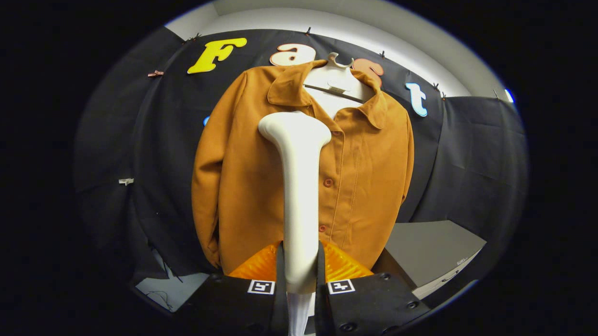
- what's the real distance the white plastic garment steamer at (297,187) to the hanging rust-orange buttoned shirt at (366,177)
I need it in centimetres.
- 19.0 centimetres.
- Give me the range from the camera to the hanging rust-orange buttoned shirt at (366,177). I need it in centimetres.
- 26.9 centimetres.
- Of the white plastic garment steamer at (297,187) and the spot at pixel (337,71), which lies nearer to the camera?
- The white plastic garment steamer at (297,187).
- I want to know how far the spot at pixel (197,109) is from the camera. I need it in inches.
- 21.7 inches.
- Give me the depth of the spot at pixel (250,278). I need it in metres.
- 0.071 metres.
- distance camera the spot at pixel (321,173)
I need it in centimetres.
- 26.0 centimetres.
